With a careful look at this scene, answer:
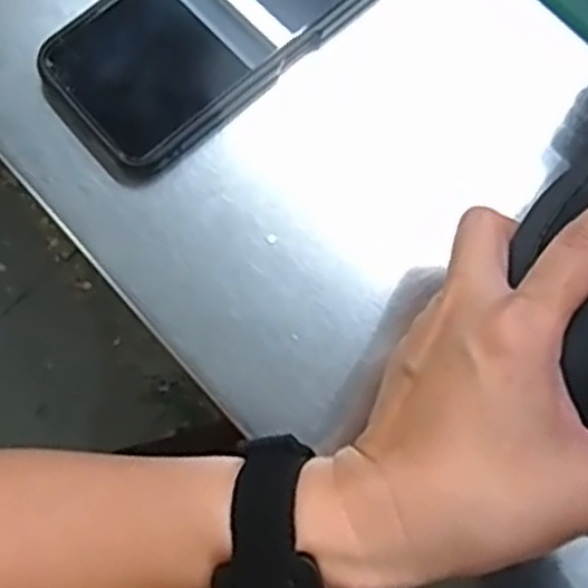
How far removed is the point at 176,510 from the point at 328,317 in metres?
0.112

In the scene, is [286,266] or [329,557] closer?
[329,557]

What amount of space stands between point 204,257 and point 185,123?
0.199ft

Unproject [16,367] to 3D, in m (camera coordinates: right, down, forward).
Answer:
(-0.381, 0.099, 1.129)

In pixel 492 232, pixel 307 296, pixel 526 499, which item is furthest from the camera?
pixel 307 296

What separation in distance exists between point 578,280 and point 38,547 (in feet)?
0.660

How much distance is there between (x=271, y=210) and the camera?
373 mm

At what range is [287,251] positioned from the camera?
1.203ft

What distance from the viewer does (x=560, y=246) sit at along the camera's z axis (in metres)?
0.283

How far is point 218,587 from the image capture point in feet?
0.908

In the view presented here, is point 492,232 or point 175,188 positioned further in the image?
point 175,188

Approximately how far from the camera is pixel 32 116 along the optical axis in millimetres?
370

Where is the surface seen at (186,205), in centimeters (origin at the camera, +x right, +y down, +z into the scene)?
(-4.9, -4.0, 36.8)

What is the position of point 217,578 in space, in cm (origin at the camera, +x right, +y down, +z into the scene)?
(-2.5, 9.1, 27.8)

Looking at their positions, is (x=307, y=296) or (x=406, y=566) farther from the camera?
(x=307, y=296)

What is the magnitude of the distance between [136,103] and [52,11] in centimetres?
6.8

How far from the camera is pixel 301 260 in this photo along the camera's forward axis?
1.200ft

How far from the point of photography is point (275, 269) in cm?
36.4

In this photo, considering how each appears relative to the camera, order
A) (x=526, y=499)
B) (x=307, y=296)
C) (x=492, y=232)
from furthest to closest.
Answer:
(x=307, y=296) > (x=492, y=232) > (x=526, y=499)

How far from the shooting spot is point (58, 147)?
0.367 meters

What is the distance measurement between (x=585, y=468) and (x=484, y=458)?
0.031 metres

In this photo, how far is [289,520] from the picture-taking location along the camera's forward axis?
275 millimetres

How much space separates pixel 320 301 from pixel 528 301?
0.354 ft
